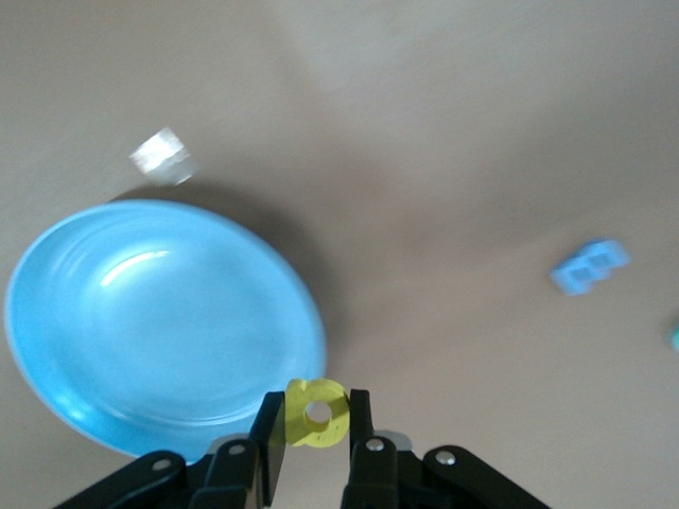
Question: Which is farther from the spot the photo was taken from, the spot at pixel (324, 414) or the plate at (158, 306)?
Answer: The plate at (158, 306)

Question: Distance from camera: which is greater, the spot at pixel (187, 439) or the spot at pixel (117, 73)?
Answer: The spot at pixel (187, 439)

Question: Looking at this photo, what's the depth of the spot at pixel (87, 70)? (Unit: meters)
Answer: 0.23 m

